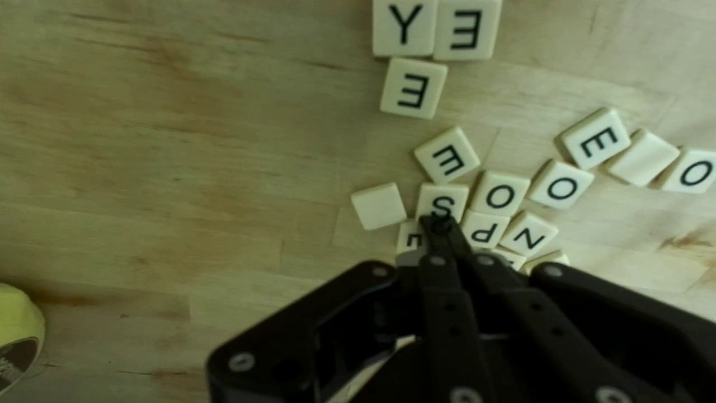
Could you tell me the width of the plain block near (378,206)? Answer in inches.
0.7 in.
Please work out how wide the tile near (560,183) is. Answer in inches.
0.8 in.
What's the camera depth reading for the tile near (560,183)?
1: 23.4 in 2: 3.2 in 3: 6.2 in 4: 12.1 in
3: 6.2 in
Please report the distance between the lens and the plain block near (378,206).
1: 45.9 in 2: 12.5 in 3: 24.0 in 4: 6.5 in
4: 6.5 in
